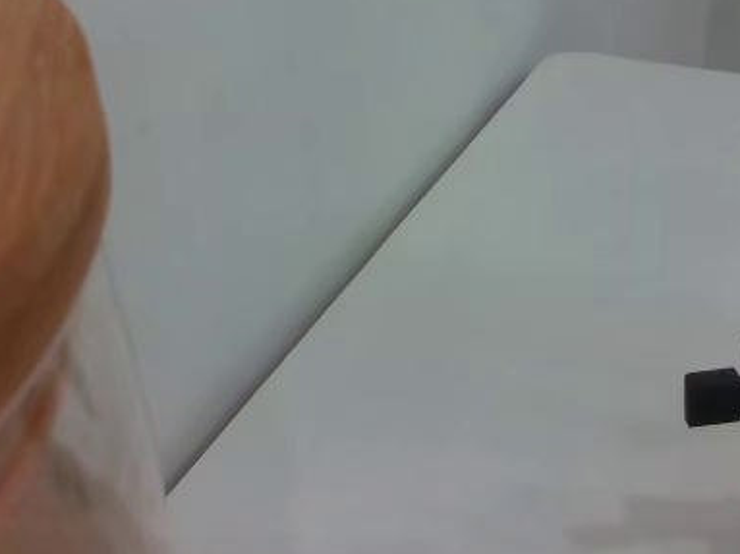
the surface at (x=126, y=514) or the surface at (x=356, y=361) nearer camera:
surface at (x=126, y=514)
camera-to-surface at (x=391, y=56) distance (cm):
58.7
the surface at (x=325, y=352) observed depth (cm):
54.2
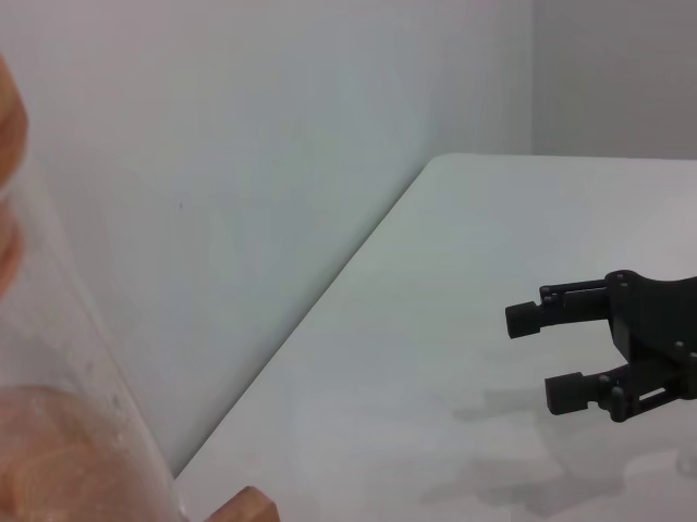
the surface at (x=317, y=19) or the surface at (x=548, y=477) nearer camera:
surface at (x=548, y=477)
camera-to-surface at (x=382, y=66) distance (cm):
63.0
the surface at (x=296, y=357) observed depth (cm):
49.7
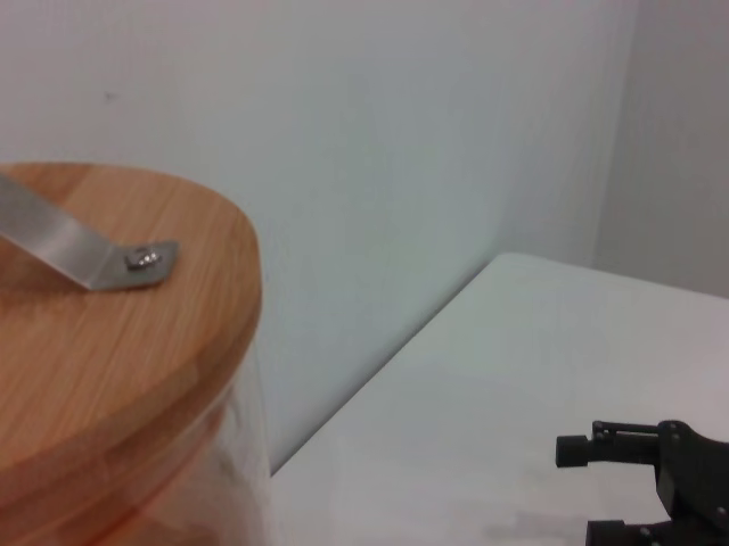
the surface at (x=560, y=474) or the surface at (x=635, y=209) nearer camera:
surface at (x=560, y=474)
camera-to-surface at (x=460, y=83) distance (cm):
60.9
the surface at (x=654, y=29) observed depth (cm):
101.4
